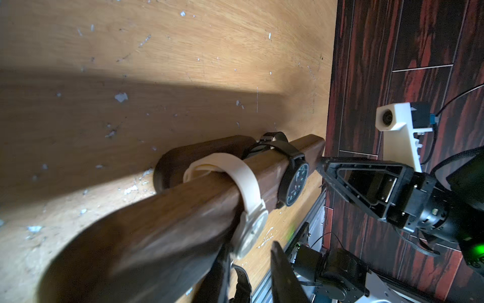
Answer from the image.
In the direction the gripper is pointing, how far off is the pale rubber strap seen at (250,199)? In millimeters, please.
About 10 millimeters, forward only.

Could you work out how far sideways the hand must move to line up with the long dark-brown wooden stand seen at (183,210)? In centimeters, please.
I'd say 2.5 centimeters left.

